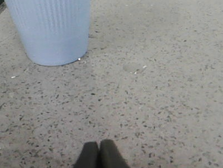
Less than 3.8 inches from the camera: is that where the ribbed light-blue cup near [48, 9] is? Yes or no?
no
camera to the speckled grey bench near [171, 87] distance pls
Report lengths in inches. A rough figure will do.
Looking through the camera, the speckled grey bench near [171, 87] is about 8 inches away.
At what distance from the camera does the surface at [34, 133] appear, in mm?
The depth of the surface at [34, 133] is 170 millimeters.
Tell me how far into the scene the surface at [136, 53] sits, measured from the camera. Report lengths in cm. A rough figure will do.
The z-distance from the camera to the surface at [136, 53] is 25 centimeters.
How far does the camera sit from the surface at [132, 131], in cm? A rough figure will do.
The range from the camera to the surface at [132, 131] is 17 centimeters.
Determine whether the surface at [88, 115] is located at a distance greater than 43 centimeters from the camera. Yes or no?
no
